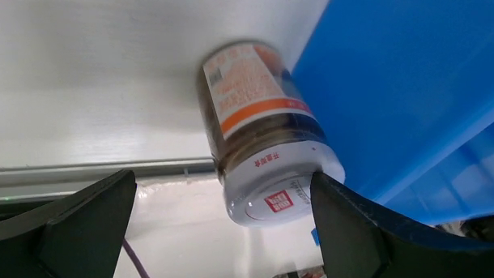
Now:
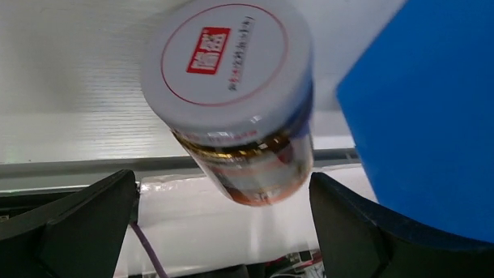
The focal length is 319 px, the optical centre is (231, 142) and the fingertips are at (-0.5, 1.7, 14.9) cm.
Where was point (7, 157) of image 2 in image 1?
[6, 162]
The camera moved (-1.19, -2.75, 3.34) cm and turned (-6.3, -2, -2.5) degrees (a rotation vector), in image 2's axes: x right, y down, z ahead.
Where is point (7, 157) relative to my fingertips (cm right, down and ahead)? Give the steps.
In image 1: (6, 162)
Lens distortion: small
Corrected for the turn = (6, 162) rotated by (6.3, 2, 2.5) degrees = (22, 117)
Parallax in y = 117 − 157 = -40 px
Pixels from centre = 117 − 142 = -25 px
Depth = (focal length × move down − pixels from centre × move ahead) ÷ parallax = (319 × (-2.75) − (-25) × 3.34) ÷ (-40) = (-877.25 − (-83.5)) ÷ (-40) = -793.75 ÷ (-40) = 19.8 cm
Right of the camera ≈ -14.1 cm
Down from the camera ≈ 1.0 cm
From the fingertips = (right, down, depth) − fingertips = (-14.1, 1.0, 19.8) − (-0.5, 1.7, 14.9) = (-13.6, -0.7, 4.9) cm
Between the fingers? no
